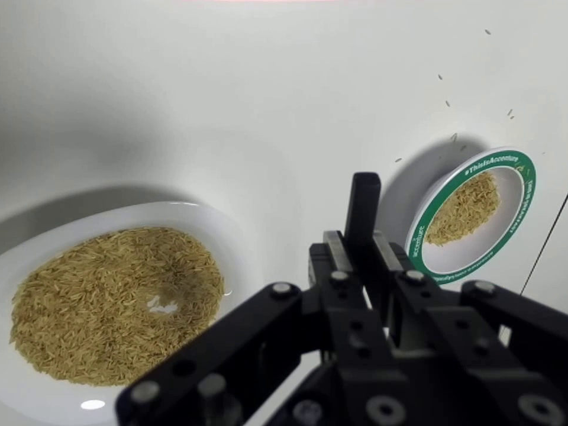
What distance separates the green-rimmed bowl @ 460,254 from the camera in inches?

Approximately 18.6 inches

What distance separates pixel 470,145 from the camera in inches?

Approximately 16.7 inches

What distance separates pixel 151,101 from the camera in inches?

Approximately 10.5 inches

What distance separates pixel 417,100 from the camera in inches?

Approximately 14.3 inches

What distance separates pixel 167,93 from the camera in inches?

Approximately 10.5 inches

What distance separates pixel 132,51 from the camera in inches?

Approximately 9.7 inches

Depth-wise, pixel 515,111 or pixel 331,96: which comes first?

Pixel 331,96

What is the direct line distance between pixel 132,51 and the green-rimmed bowl @ 460,254 in inches?

Approximately 15.8 inches

